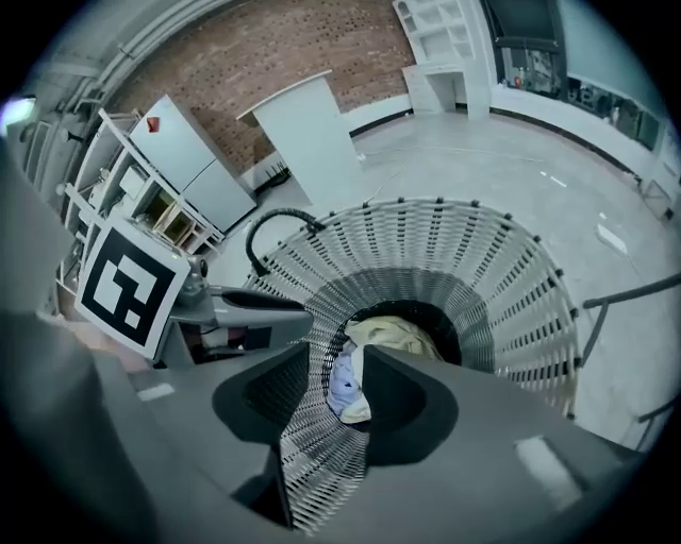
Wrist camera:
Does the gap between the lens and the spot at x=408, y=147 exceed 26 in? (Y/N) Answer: Y
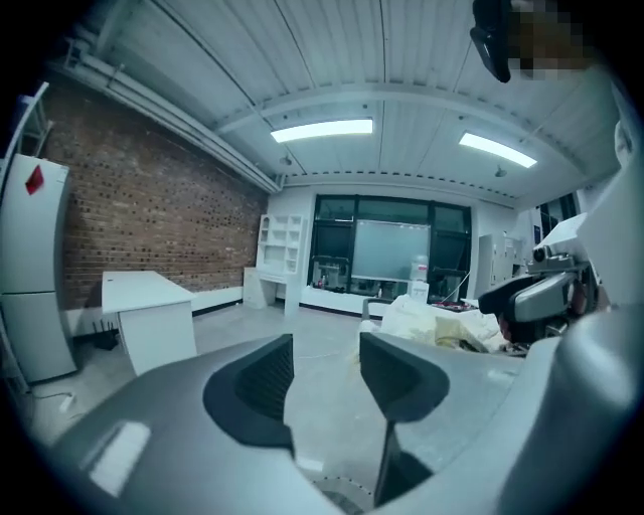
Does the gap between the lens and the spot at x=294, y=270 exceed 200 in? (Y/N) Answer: N
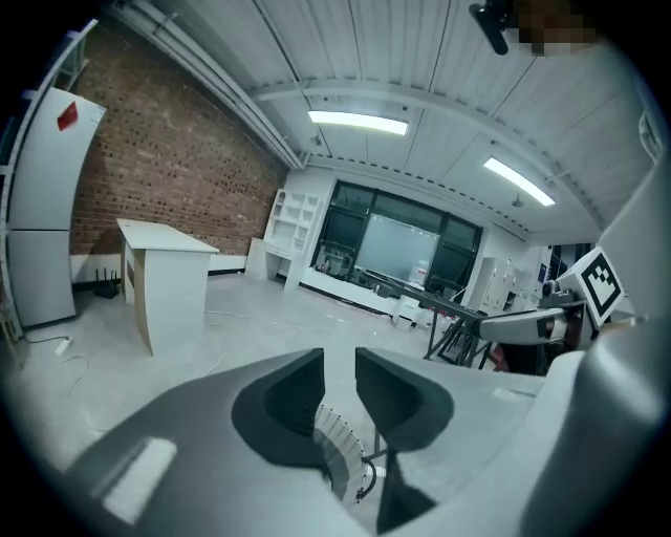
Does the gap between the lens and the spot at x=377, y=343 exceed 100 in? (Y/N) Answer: N
